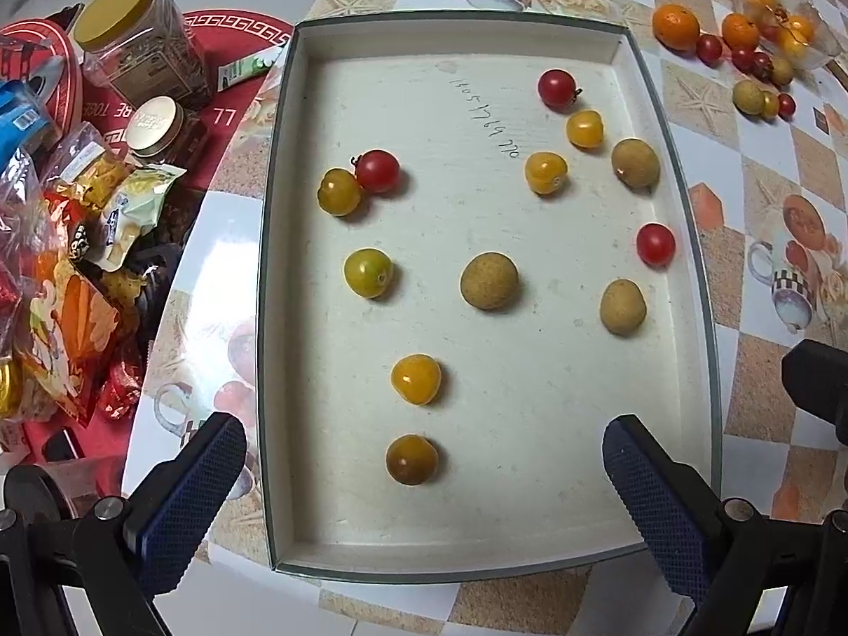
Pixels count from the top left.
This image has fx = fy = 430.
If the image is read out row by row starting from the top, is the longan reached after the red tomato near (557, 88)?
yes

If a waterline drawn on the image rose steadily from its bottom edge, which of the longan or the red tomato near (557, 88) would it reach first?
the longan

